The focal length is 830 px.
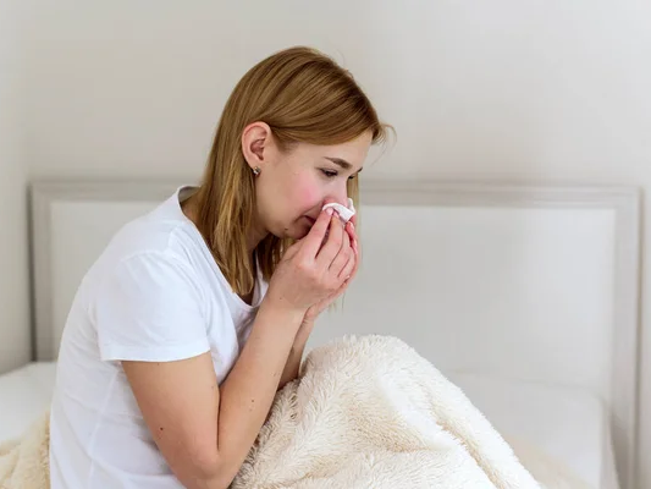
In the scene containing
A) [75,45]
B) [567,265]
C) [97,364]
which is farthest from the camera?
[75,45]

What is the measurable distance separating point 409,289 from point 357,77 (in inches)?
19.1

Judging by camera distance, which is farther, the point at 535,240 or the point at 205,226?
the point at 535,240

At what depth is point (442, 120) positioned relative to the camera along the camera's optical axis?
71.7 inches

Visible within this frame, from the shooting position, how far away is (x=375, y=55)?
1.84m

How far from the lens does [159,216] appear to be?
42.0 inches

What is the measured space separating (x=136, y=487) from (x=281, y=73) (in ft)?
1.84

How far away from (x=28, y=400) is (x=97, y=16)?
934 mm

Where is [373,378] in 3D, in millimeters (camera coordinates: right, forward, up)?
(60, 1050, -169)

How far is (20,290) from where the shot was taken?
2.06 meters

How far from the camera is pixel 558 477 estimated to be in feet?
4.21

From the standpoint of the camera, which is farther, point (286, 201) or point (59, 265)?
point (59, 265)

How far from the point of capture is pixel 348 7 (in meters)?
1.86

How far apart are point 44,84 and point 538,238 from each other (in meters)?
1.25

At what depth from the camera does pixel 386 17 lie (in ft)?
6.01

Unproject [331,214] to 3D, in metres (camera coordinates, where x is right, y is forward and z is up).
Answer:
(0.01, 1.12, 0.04)

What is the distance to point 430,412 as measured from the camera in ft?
3.51

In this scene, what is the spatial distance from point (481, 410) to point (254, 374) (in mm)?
675

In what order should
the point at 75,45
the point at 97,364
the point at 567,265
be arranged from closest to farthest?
the point at 97,364 < the point at 567,265 < the point at 75,45

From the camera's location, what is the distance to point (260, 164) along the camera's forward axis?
1.11 meters

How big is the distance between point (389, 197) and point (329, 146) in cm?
75

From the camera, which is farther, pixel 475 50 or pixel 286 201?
pixel 475 50

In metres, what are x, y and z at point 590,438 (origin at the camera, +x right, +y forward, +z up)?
(0.47, 1.48, -0.34)
